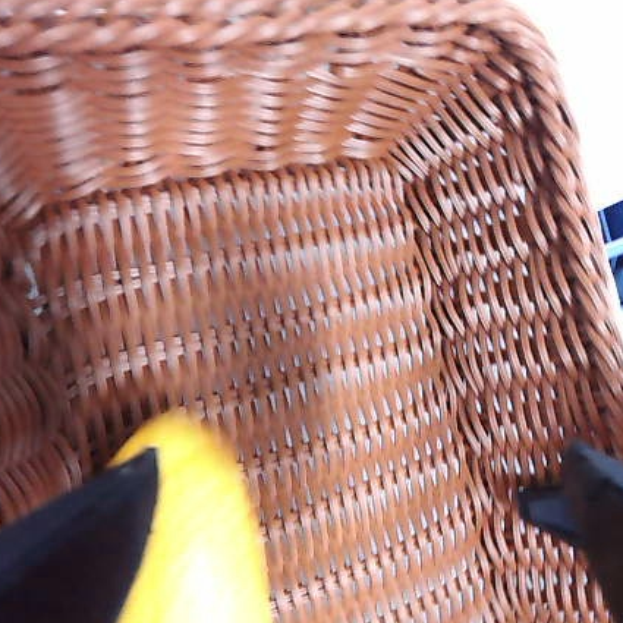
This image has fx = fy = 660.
I need to move sideways to line up with the basket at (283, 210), and the move is 3.0 cm left.
The fingertips would come level with the basket after a forward move of 13.0 cm.
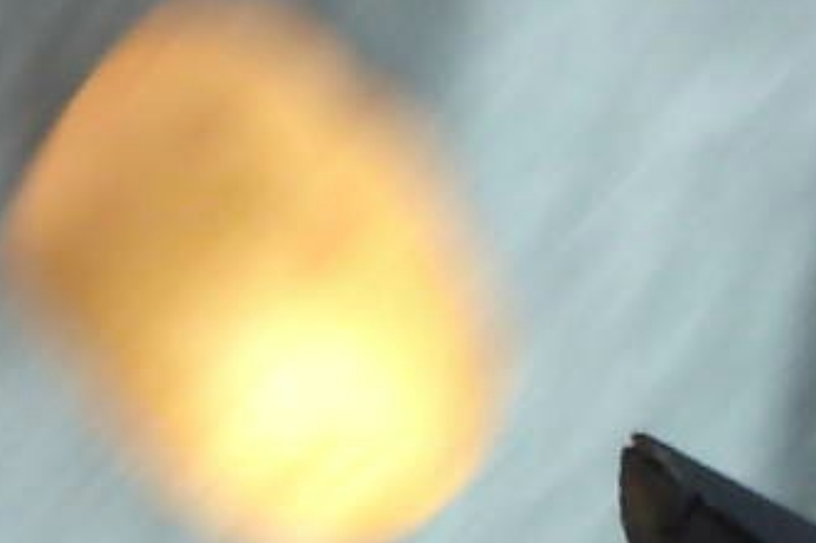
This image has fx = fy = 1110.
I need to move sideways to line up with the potato, and the move is 0.6 cm left.
The fingertips would come level with the potato after a forward move of 2.7 cm.
